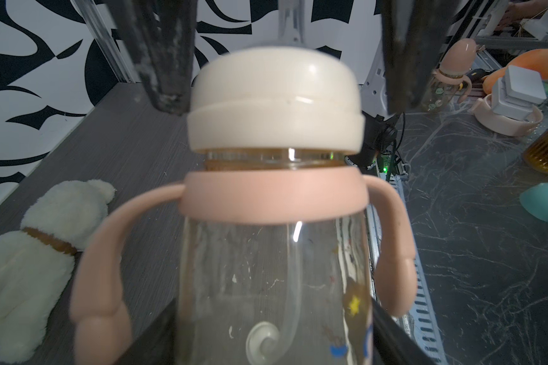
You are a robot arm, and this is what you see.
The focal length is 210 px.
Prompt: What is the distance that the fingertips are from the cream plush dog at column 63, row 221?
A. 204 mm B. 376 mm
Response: B. 376 mm

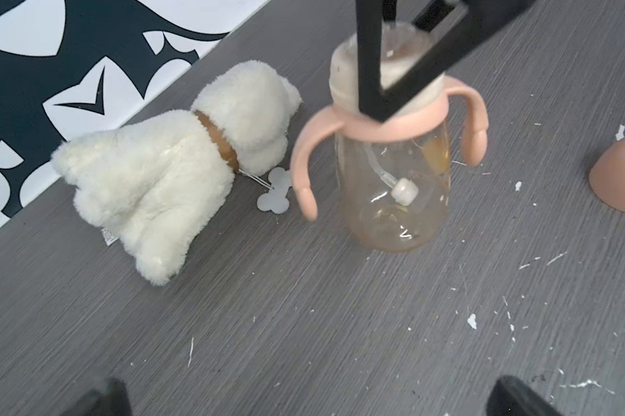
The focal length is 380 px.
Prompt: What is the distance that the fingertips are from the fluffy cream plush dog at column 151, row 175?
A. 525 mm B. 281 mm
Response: B. 281 mm

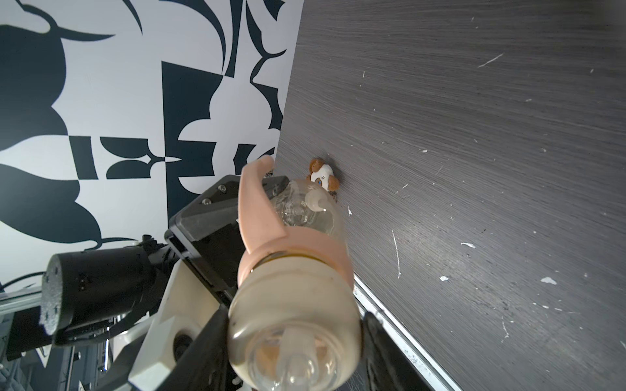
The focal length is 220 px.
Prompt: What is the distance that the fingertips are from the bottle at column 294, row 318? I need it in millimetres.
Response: 18 mm.

